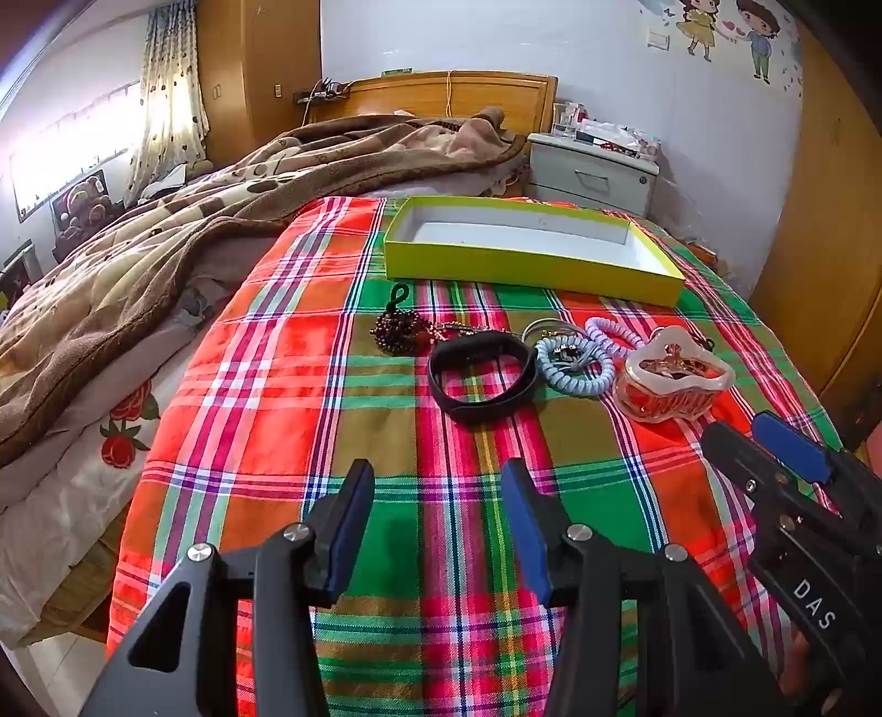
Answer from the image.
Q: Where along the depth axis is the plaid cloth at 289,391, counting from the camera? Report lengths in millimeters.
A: It's 188 mm away.
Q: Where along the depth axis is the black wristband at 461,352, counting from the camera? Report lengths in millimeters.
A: It's 198 mm away.
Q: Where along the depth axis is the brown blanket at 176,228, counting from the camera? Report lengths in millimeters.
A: It's 551 mm away.
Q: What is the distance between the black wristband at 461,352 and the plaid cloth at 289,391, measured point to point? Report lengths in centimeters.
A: The distance is about 10.4 cm.
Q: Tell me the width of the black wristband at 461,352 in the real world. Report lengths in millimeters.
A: About 61 mm, judging by the image.
